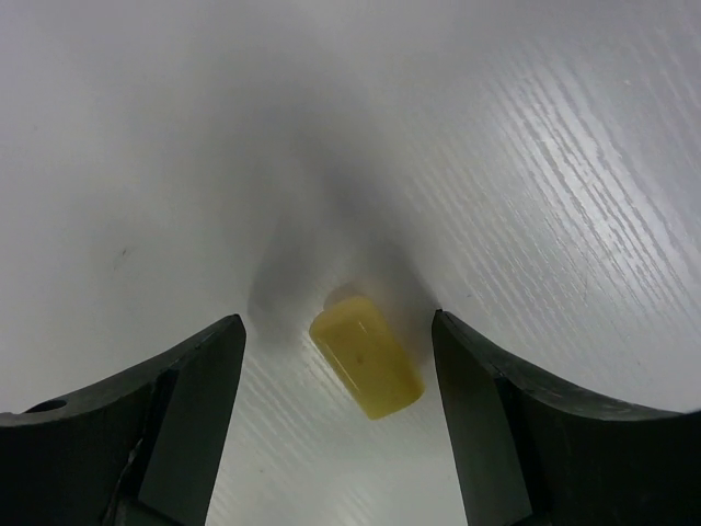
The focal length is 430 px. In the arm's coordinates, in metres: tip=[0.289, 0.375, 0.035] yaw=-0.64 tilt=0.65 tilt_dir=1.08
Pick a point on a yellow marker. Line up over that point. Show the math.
Yellow marker: at (352, 333)
Where the gripper would land: (337, 322)
Gap right in the image ≈ 0.006 m
Gap up in the image ≈ -0.002 m
Image right, in the arm's axes = (cos(yaw), sin(yaw)) = (cos(-0.64), sin(-0.64)) = (0.802, -0.597)
Image up, in the arm's axes = (-sin(yaw), cos(yaw)) = (0.597, 0.802)
Move = gap right · image right + gap up · image up = 0.006 · (0.802, -0.597) + (-0.002) · (0.597, 0.802) = (0.004, -0.005) m
Goal = tip + move = (0.289, 0.375) + (0.004, -0.005) = (0.293, 0.370) m
Length of the move = √(0.004² + (-0.005)²) = 0.006 m
Lined up already (within 0.02 m)? 0.006 < 0.02, so yes
